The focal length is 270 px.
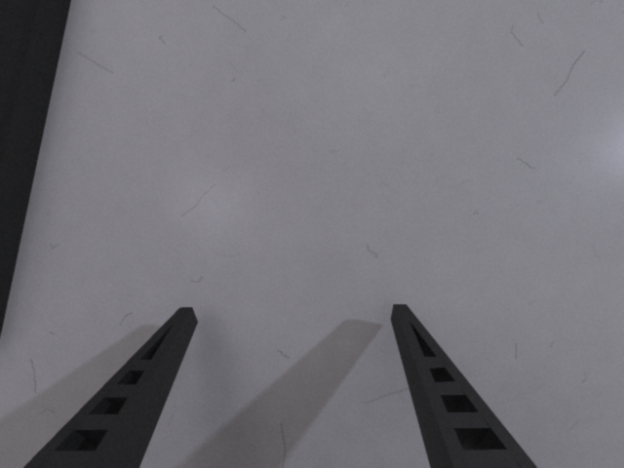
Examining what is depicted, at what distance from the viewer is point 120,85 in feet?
0.42

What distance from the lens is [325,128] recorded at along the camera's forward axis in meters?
0.12

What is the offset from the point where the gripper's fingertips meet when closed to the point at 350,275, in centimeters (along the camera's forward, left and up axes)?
(0.8, -2.3, 1.3)

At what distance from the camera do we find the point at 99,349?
0.11m

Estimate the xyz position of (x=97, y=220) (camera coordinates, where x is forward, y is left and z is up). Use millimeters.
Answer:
(117, 94, 6)

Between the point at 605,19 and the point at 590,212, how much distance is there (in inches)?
3.62

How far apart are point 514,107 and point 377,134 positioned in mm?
60

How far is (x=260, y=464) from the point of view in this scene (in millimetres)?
99

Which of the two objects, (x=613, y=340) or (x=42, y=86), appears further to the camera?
(x=42, y=86)

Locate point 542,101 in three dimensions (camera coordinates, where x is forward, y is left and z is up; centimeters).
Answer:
(11.6, -10.1, 5.8)

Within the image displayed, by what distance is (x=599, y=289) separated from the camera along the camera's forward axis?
4.04 inches

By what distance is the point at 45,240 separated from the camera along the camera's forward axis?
117 millimetres

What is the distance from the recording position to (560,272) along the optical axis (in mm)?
104

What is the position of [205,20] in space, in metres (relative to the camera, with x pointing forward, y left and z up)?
(0.131, 0.053, 0.105)

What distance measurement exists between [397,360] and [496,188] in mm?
81

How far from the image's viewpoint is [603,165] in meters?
0.11

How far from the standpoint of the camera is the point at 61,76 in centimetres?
13.0

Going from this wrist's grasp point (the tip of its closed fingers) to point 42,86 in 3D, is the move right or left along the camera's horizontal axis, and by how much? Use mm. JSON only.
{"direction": "left", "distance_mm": 119}

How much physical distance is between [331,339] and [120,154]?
0.12 meters

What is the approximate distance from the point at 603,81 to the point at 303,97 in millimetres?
131

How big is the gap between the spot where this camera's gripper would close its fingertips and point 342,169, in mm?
63

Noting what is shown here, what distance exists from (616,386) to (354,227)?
111mm
